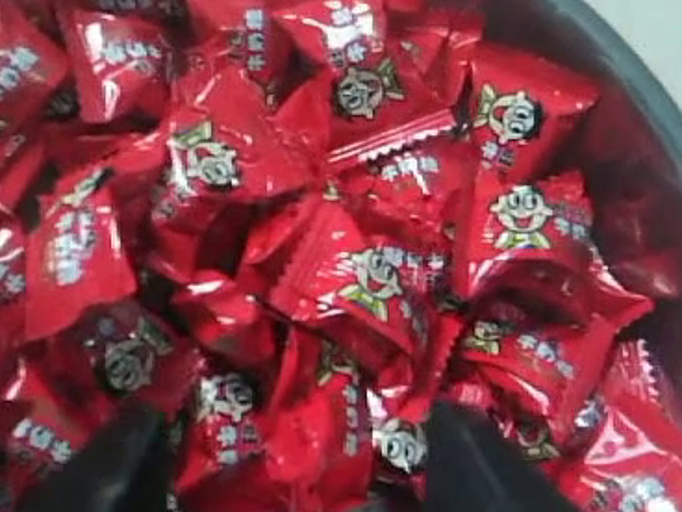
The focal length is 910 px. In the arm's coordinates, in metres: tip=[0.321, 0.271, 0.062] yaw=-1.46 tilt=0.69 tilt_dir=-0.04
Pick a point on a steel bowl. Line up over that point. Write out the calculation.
Steel bowl: pixel (675, 243)
Spot straight below the gripper: (251, 490)
Offset right in the image ≈ 0.092 m
Offset up in the image ≈ 0.054 m
Image right, in the arm's axes = (cos(yaw), sin(yaw)) = (cos(-1.46), sin(-1.46)) = (0.111, -0.994)
Image up, in the arm's axes = (-sin(yaw), cos(yaw)) = (0.994, 0.111)
Move = offset right × image right + offset up × image up = 0.092 × (0.111, -0.994) + 0.054 × (0.994, 0.111) = (0.064, -0.085) m
Target = tip + move = (0.321, 0.271) + (0.064, -0.085) = (0.385, 0.186) m
Length of the move = √(0.064² + (-0.085)²) = 0.106 m
Lined up before the move (within 0.02 m)? 0.106 ≥ 0.02, so no
